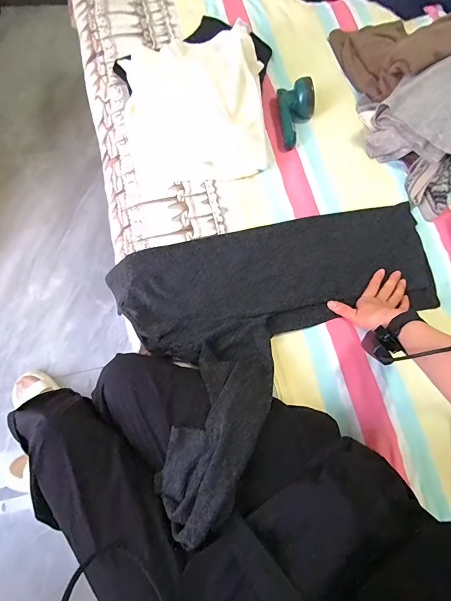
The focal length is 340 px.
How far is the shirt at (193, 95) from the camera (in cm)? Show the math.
Endpoints: (185, 40), (203, 182)
Physical size ~ 28.0 cm
Apparent size = sqrt((203 - 185)**2 + (182 - 40)**2) = 143 px
Depth = focal length * physical size / apparent size = 340 * 28.0 / 143 = 66.6 cm
